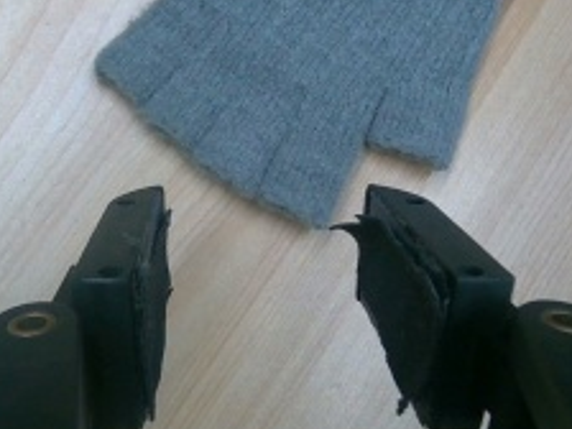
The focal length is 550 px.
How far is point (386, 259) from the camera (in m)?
0.097
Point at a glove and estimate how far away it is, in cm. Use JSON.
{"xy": [300, 54], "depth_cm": 18.3}
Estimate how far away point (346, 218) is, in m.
0.183
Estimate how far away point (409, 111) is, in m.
0.183
